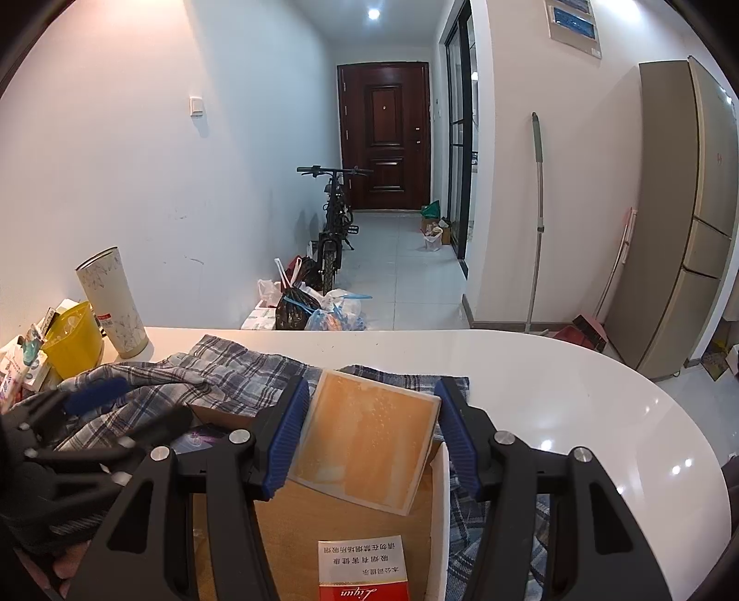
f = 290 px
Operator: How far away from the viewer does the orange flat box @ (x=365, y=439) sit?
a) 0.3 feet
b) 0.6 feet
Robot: a
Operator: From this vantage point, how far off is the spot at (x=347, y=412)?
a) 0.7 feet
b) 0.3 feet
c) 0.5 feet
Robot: b
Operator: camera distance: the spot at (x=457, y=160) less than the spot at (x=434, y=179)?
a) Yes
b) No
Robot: a
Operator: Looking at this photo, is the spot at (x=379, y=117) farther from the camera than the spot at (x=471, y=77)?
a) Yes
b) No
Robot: a
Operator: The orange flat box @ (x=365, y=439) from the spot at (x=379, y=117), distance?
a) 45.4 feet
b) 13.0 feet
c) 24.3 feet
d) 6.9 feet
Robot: b
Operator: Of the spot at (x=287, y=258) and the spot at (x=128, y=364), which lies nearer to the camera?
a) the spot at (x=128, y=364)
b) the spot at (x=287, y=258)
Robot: a
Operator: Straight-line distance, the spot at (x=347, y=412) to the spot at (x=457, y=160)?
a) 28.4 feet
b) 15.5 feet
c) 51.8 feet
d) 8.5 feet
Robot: d
